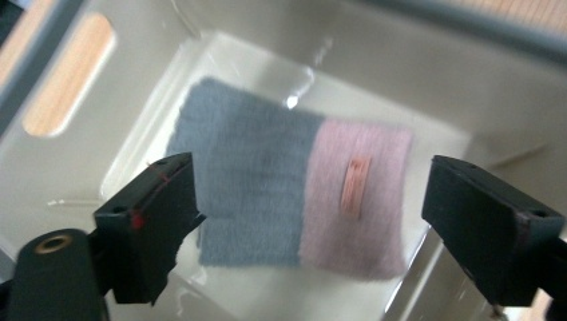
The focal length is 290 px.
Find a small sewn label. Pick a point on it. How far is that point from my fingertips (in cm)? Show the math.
Where the fingertips would meet: at (308, 180), depth ~ 11.4 cm
Small sewn label: at (359, 163), depth ~ 14.6 cm
Ahead = object depth - fingertip depth = 14.6 - 11.4 = 3.2 cm
Right of the fingertips ~ 2.8 cm
Down from the fingertips ~ -0.6 cm
Straight-line distance = sqrt(ahead**2 + right**2 + down**2) = sqrt(3.2**2 + 2.8**2 + (-0.6)**2) = 4.3 cm
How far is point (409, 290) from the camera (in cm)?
16.7
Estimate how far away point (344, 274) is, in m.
0.146
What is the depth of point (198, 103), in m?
0.193
